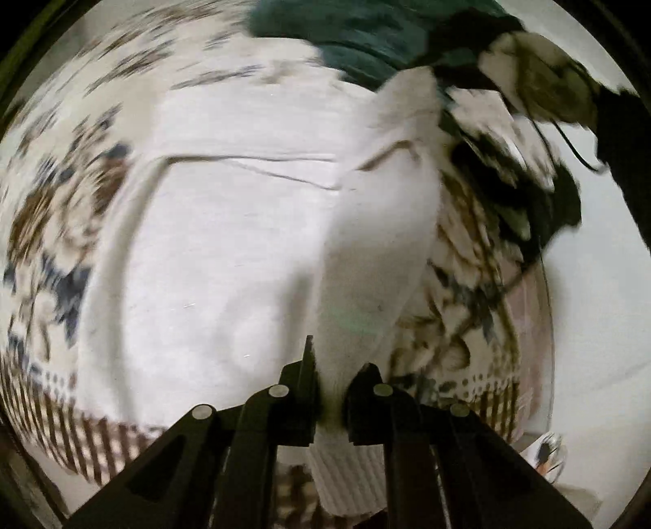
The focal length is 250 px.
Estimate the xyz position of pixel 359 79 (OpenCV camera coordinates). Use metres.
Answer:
(0.068, -0.401, 0.401)

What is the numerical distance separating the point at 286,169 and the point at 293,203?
5.4cm

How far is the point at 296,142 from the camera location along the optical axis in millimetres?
305

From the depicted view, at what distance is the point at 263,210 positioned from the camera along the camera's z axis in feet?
0.856

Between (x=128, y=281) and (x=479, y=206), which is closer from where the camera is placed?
(x=128, y=281)

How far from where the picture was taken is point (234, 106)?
0.309 m

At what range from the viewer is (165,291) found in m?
0.212

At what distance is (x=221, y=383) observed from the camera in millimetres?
199

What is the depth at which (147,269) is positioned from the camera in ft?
0.700

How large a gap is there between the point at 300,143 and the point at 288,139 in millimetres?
17

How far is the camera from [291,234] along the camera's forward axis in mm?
259

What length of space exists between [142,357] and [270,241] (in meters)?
0.181

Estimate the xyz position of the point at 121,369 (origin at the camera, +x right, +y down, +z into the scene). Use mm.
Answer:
(-210, 98, 176)

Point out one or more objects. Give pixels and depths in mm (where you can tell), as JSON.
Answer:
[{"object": "patterned cloth", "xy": [53, 228]}, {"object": "white garment", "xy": [228, 228], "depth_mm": 246}]

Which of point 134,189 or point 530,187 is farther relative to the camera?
point 530,187

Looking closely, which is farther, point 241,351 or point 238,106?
point 238,106

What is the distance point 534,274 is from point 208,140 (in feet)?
2.097

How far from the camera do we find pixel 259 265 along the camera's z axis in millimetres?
241
